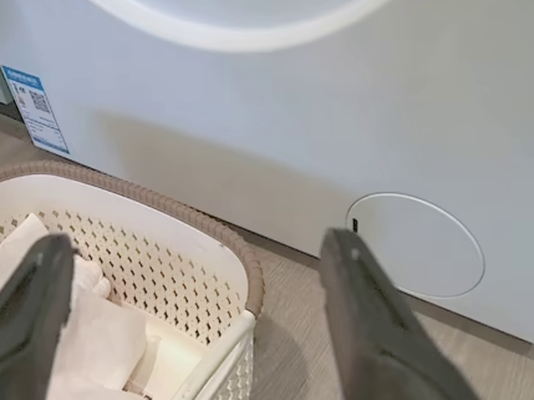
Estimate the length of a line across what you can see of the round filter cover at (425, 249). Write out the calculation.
Real size ~ 10.8 cm
Opposite edges: (379, 193), (462, 294)
Size in pixels = sqrt((462 - 379)**2 + (294 - 193)**2) = 131 px
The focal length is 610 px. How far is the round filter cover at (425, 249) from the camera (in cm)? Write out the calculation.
Depth = focal length * real size / size in pixels = 610 * 10.8 / 131 = 50.3 cm
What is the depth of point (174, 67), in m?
0.514
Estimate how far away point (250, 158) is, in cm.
53.0
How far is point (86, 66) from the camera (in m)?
0.592
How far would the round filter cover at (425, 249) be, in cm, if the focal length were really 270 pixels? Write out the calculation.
Depth = focal length * real size / size in pixels = 270 * 10.8 / 131 = 22.3 cm
